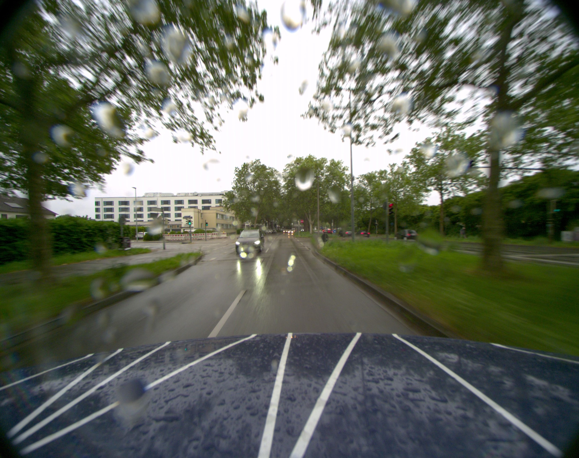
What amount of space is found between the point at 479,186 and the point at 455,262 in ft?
66.5

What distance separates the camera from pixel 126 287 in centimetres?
570

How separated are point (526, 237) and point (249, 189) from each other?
4238 cm

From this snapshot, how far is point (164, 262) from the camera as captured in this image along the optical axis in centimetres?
1061

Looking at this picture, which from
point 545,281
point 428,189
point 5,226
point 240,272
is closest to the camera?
point 545,281

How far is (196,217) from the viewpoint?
51450 mm

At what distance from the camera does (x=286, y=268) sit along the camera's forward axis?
938cm

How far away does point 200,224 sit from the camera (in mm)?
53220

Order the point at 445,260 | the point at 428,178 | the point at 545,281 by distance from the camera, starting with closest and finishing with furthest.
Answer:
the point at 545,281, the point at 445,260, the point at 428,178

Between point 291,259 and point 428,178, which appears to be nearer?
point 291,259

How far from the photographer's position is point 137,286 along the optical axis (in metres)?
6.02

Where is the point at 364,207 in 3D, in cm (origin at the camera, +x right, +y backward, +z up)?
(1608, -4405, 506)

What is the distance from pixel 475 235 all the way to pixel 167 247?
3778cm

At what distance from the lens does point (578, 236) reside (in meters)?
16.6

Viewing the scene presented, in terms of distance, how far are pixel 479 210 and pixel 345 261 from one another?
84.6ft

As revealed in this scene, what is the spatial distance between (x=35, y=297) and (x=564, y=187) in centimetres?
3152

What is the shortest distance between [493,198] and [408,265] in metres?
3.49

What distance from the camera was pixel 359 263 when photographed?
8.27 m

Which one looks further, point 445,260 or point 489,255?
point 445,260

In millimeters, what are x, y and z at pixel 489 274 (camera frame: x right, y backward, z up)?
(4718, -4831, -1019)

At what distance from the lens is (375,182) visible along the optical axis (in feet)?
140

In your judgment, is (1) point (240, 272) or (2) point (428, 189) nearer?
(1) point (240, 272)

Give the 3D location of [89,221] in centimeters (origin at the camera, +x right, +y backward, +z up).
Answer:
(-1649, -1668, 83)
